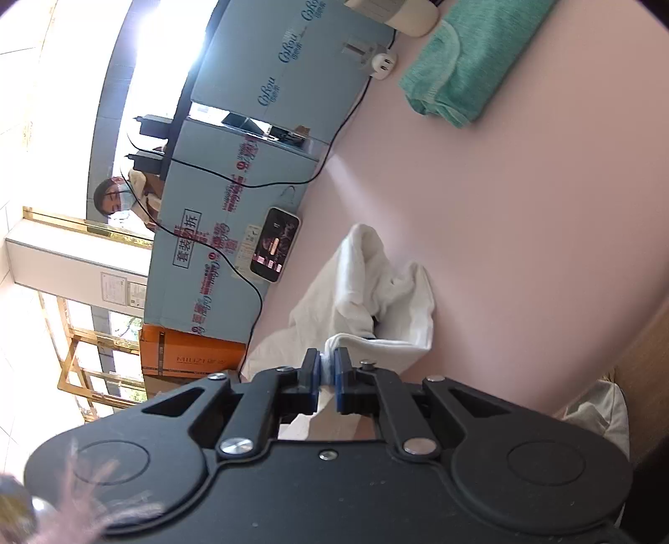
Compute the real length of the phone at column 279, row 229. (in m) Format: JSON

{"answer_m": 0.15}

Which has the larger distance to the camera, the phone at column 279, row 229 or the orange box at column 168, row 352? Format: JSON

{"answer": "orange box"}

